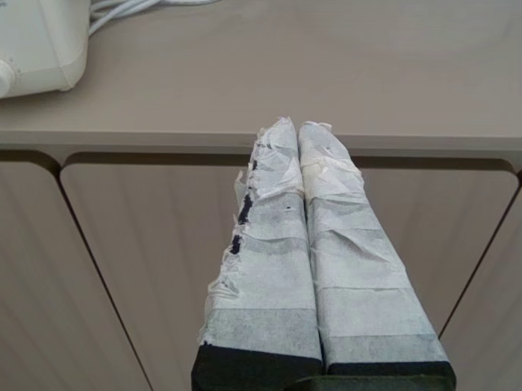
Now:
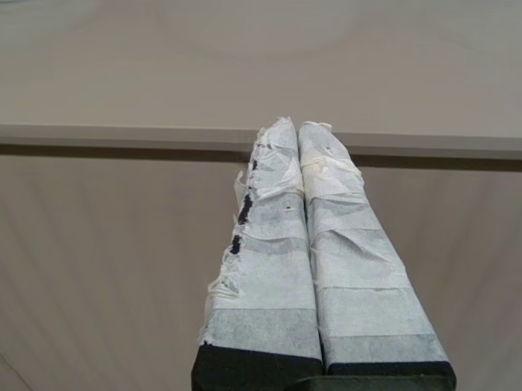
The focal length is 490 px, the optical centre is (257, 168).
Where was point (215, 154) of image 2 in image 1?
[478, 161]
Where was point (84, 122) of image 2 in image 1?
[353, 130]
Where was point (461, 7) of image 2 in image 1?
out of view
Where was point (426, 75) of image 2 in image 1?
out of view
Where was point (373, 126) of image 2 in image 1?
out of view
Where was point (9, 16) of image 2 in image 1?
[206, 20]
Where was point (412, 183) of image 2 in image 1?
out of view
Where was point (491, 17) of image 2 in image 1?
out of view
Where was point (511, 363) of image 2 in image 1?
out of view
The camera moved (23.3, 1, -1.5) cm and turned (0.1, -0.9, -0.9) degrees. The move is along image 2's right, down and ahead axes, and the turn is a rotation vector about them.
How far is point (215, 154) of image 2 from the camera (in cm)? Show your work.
In image 1: (478, 161)
Lens distortion: small
Without the rotation = (478, 161) rotated by (-0.1, 0.9, 0.9) degrees = (487, 165)
Disparity in x = 487 - 215 = 272 px
Pixels from centre = 487 - 257 = 230 px
Depth = (focal length * move right - pixels from centre * move ahead) / disparity = (490 * 23.3 - 230 * (-1.5)) / 272 = (11417 - (-345)) / 272 = 11762 / 272 = 43.2 cm
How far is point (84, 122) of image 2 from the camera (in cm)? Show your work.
In image 1: (353, 130)
Lens distortion: small
Without the rotation = (353, 130) rotated by (-0.1, 0.9, 0.9) degrees = (362, 132)
Disparity in x = 362 - 84 = 278 px
Pixels from centre = 362 - 257 = 105 px
Depth = (focal length * move right - pixels from centre * move ahead) / disparity = (490 * 23.3 - 105 * (-1.5)) / 278 = (11417 - (-157.5)) / 278 = 11574.5 / 278 = 41.6 cm
